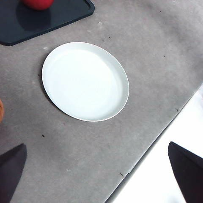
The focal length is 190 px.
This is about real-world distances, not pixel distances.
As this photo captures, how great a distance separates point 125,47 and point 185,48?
21.7cm

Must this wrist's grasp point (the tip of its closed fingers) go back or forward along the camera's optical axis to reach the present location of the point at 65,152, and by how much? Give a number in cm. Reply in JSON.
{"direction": "forward", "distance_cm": 21.4}

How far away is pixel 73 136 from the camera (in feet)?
1.162

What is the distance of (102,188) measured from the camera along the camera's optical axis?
0.336 metres

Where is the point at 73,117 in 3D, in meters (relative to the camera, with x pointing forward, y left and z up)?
(0.369, 0.055, -0.031)

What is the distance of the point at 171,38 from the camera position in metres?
0.594

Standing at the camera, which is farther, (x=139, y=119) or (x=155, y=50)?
(x=155, y=50)

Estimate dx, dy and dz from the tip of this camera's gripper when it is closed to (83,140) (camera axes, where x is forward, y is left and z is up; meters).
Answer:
(0.235, 0.033, -0.043)

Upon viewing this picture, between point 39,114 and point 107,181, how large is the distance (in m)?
0.173

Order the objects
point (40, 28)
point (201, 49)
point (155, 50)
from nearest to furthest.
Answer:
point (40, 28) → point (155, 50) → point (201, 49)

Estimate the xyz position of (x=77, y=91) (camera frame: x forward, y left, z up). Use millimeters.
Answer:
(393, 49, 21)

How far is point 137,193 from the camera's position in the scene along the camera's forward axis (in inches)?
13.97

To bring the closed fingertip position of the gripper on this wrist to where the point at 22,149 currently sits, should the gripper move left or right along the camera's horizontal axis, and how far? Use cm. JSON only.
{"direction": "left", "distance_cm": 4.6}

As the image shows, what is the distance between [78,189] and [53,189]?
0.137 feet

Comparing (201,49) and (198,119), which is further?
(201,49)

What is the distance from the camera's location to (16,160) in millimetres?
108

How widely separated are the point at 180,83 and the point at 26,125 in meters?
0.403

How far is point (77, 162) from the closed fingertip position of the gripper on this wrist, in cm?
23.2

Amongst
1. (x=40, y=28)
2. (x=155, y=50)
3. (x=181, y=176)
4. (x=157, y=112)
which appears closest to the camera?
(x=181, y=176)

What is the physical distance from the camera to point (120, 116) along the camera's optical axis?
0.411 meters

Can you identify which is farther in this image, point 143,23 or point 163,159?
point 143,23

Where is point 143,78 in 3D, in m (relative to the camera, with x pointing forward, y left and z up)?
(0.481, -0.104, 0.058)

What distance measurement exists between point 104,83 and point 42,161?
0.678 feet

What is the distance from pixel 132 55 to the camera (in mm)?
501

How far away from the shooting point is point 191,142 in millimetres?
452

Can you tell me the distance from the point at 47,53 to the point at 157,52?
30.2cm

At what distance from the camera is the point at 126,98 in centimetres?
41.8
